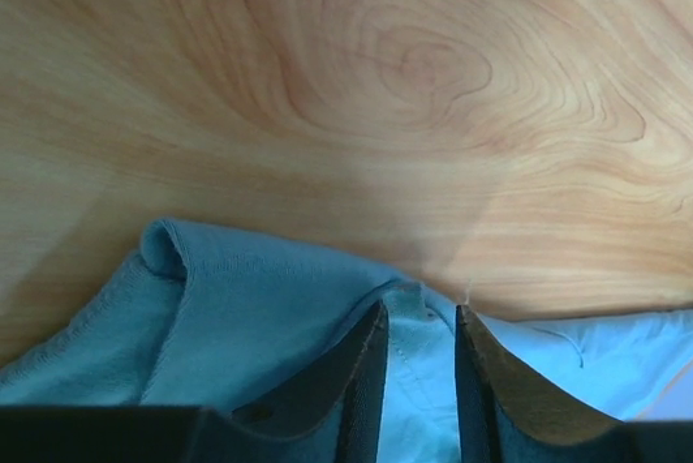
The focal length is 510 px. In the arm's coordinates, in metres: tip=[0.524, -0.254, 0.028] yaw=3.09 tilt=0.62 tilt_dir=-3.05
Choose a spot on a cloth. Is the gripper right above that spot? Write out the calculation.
Cloth: at (212, 313)
Spot straight below the gripper: (409, 304)
Offset right in the picture ≈ -0.051 m
Offset up in the picture ≈ 0.036 m
Picture right, in the arm's axes = (cos(yaw), sin(yaw)) = (cos(3.09), sin(3.09)) = (-0.999, 0.052)
Picture up, in the arm's axes = (-sin(yaw), cos(yaw)) = (-0.052, -0.999)
Move = offset right × picture right + offset up × picture up = -0.051 × (-0.999, 0.052) + 0.036 × (-0.052, -0.999) = (0.049, -0.039) m
Goal = tip + move = (0.524, -0.254) + (0.049, -0.039) = (0.573, -0.293) m
Length of the move = √(0.049² + (-0.039)²) = 0.063 m
Lined up (within 0.02 m)? 0.063 ≥ 0.02, so no
